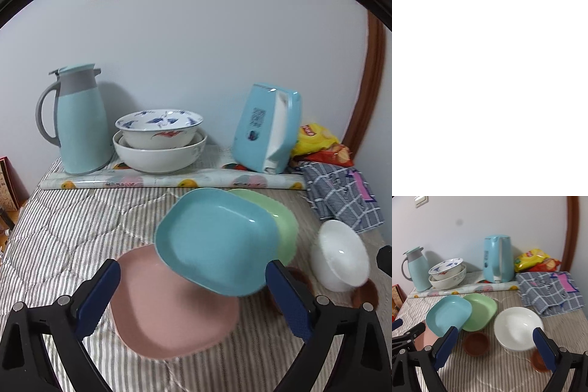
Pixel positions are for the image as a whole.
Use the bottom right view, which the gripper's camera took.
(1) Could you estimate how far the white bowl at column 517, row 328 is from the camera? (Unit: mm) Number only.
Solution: 268
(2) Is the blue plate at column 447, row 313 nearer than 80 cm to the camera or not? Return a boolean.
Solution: true
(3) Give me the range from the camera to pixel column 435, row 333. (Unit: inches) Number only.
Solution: 9.1
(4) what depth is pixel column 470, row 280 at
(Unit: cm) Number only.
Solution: 50.4
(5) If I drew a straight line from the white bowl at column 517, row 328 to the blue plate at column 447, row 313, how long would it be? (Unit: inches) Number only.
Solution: 8.9
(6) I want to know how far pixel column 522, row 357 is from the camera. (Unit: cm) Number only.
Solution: 21.7
